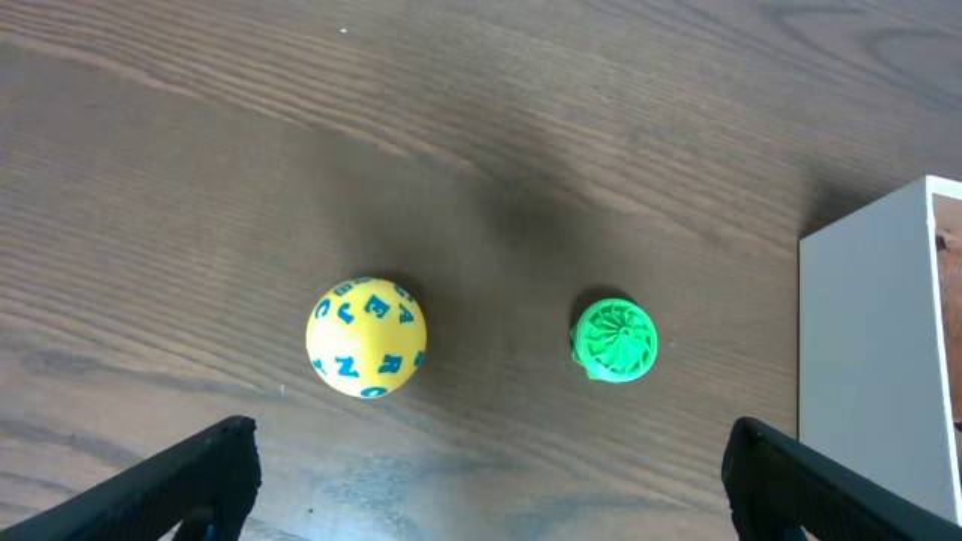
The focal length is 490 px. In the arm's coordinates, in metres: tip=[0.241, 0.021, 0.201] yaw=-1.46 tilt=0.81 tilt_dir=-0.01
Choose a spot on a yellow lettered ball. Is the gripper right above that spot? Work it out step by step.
Yellow lettered ball: pixel (366, 323)
Spot straight below the gripper: (438, 445)
Gap right in the image: about -0.041 m
Gap up in the image: about 0.058 m
Image right, in the arm's axes = (cos(yaw), sin(yaw)) = (cos(-1.46), sin(-1.46)) = (0.111, -0.994)
Image up, in the arm's axes = (-sin(yaw), cos(yaw)) = (0.994, 0.111)
Move = gap right * image right + gap up * image up = -0.041 * (0.111, -0.994) + 0.058 * (0.994, 0.111) = (0.053, 0.047) m
Target = tip + move = (0.241, 0.021) + (0.053, 0.047) = (0.294, 0.068) m
Length of the move = sqrt(0.053^2 + 0.047^2) = 0.071 m
Lined up (within 0.02 m)? 0.071 >= 0.02, so no
